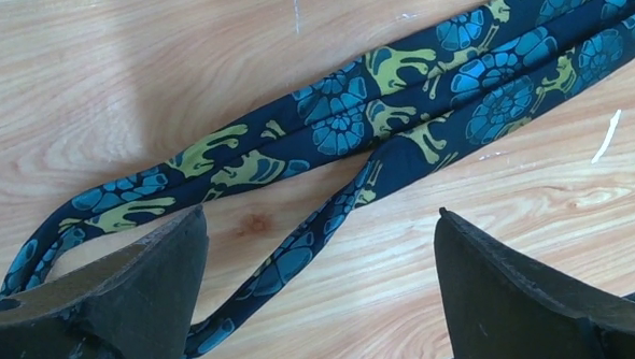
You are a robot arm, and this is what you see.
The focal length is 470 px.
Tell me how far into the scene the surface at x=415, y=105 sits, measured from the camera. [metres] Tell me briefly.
Somewhere near 0.226 metres.

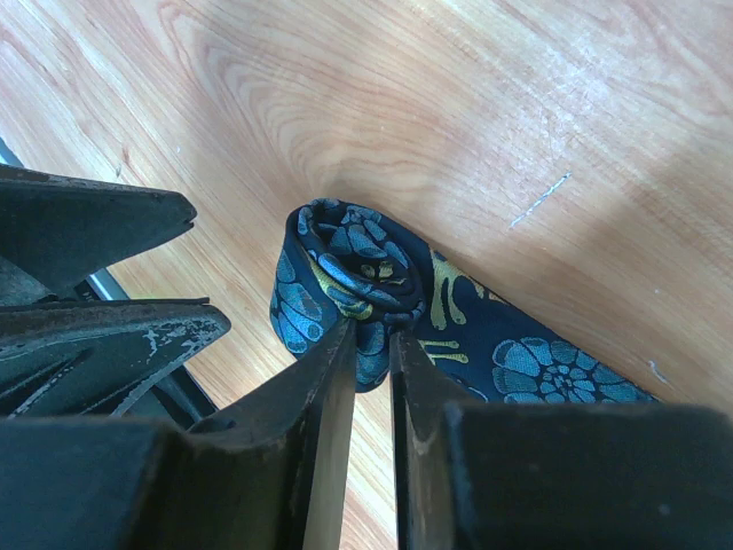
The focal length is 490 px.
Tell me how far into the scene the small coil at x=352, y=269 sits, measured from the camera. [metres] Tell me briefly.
Somewhere near 0.146 metres.

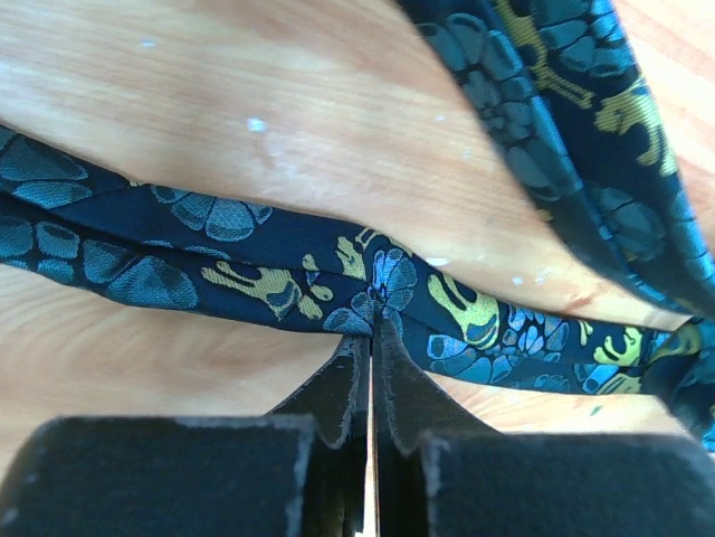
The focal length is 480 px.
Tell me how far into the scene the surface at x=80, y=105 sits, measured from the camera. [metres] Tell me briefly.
Somewhere near 0.105 metres.

